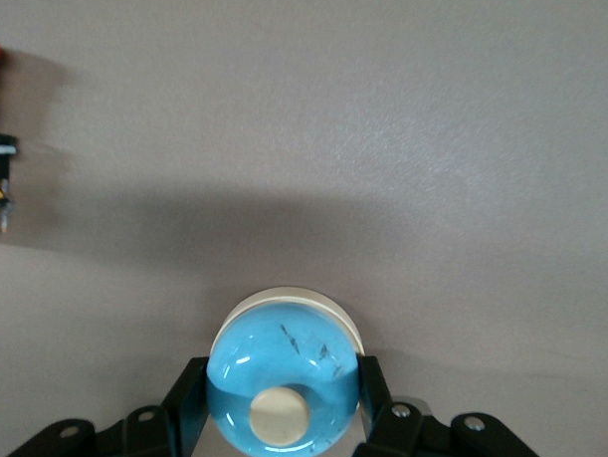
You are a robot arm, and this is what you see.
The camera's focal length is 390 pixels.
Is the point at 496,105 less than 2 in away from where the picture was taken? No
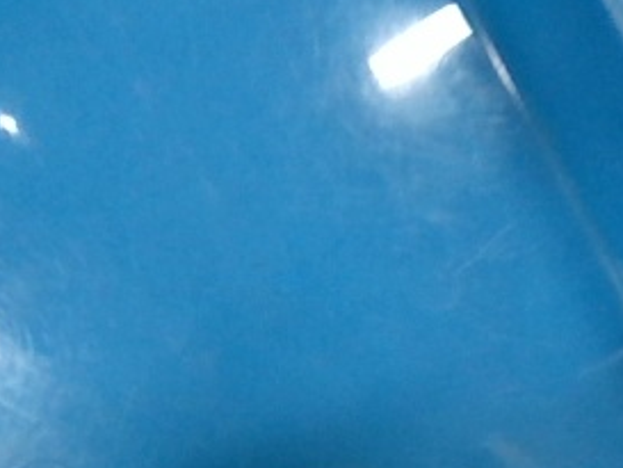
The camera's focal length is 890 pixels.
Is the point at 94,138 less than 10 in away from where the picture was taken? Yes
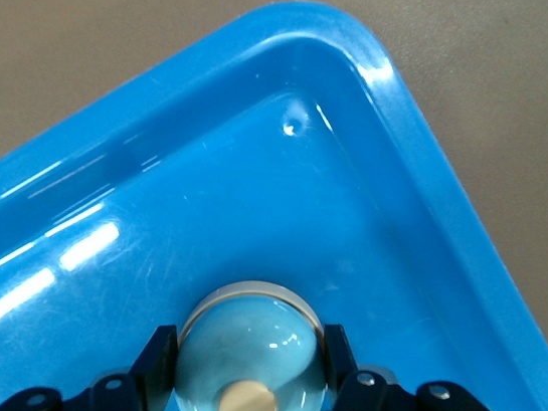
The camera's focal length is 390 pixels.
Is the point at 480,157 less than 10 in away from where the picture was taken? Yes
